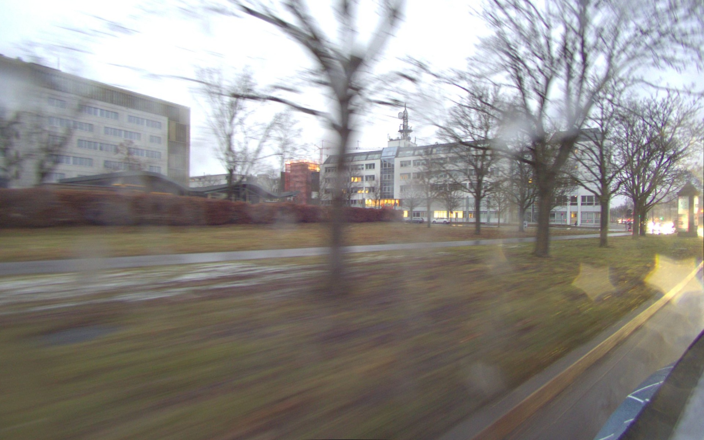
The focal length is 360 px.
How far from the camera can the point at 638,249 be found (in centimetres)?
1643

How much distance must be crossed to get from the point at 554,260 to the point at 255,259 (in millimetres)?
9634

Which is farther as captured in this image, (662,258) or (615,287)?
(662,258)

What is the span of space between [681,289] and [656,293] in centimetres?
168

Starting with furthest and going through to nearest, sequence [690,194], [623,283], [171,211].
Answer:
[690,194], [171,211], [623,283]

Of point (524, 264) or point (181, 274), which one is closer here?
point (181, 274)

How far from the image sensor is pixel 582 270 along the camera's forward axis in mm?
10022

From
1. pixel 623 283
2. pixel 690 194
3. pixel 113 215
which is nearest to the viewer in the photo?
pixel 623 283

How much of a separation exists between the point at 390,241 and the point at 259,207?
16750 mm

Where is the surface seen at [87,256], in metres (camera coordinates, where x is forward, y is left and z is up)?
(10.53, 7.51, -1.14)

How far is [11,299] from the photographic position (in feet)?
19.1

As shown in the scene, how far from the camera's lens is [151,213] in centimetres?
2402

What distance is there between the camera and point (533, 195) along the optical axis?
3891 cm

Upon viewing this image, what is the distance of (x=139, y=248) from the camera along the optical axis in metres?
12.7

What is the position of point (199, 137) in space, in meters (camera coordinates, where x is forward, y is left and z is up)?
(9.26, 3.75, 1.92)

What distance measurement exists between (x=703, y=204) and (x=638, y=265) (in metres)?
34.5

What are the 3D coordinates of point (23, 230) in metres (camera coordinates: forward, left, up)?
(18.42, 16.40, -0.74)

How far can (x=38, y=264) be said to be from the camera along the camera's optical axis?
896 centimetres

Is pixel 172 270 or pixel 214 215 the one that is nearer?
pixel 172 270

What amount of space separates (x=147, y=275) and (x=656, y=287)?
34.7ft

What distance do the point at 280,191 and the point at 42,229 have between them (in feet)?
73.8

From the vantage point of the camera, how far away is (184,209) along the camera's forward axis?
25.9 metres

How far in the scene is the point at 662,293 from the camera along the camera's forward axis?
689cm
